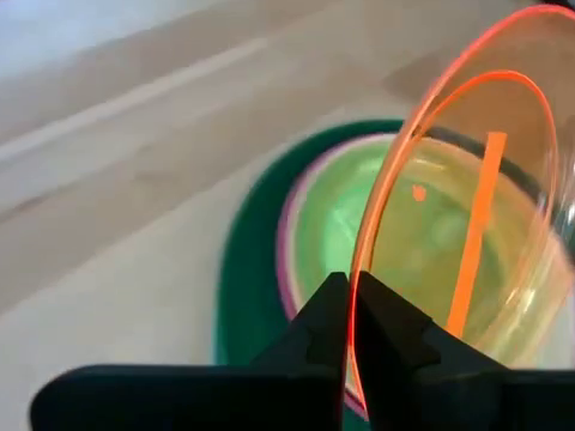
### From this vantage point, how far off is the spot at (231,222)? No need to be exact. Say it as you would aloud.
twenty-five centimetres

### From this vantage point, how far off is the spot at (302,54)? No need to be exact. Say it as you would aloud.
thirty-four centimetres

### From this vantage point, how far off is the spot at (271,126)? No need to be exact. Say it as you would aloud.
thirty centimetres

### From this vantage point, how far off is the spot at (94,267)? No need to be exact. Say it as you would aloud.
twenty-three centimetres

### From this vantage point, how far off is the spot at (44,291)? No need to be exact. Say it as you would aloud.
twenty-two centimetres

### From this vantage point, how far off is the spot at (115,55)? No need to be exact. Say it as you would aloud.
thirty centimetres

